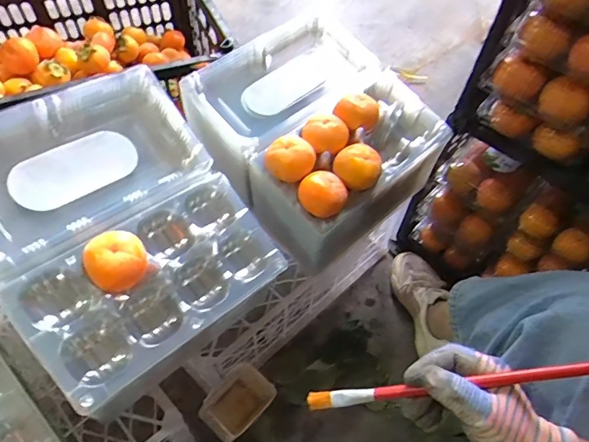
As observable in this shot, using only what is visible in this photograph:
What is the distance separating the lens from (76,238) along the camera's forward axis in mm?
467

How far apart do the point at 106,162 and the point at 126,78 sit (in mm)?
100

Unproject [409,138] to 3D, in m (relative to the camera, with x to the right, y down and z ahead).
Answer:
(0.163, -0.116, 0.628)

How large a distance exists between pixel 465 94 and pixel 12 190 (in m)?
0.545

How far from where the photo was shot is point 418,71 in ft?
4.131

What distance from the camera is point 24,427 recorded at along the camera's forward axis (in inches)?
16.88

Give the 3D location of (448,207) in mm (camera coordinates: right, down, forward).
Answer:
(270, -24, 769)

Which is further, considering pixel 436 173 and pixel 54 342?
pixel 436 173

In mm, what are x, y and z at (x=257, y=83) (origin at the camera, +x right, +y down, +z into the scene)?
(-51, -193, 647)

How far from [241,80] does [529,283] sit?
18.92 inches

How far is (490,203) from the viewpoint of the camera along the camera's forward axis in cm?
72.3

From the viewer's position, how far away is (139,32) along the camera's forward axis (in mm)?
993

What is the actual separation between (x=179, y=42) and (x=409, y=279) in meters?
0.682

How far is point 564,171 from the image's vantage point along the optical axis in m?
0.576

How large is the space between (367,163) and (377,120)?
0.267ft

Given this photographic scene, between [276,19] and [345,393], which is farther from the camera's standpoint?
[276,19]

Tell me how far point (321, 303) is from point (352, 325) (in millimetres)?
72

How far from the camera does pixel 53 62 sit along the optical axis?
85.3 centimetres

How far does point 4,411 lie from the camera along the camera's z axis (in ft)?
1.394

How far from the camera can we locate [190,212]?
0.529m

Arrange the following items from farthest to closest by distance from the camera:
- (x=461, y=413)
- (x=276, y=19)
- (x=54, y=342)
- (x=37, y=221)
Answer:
(x=276, y=19), (x=37, y=221), (x=54, y=342), (x=461, y=413)

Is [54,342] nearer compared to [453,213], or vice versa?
[54,342]

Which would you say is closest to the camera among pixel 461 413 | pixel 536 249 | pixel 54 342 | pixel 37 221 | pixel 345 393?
pixel 461 413
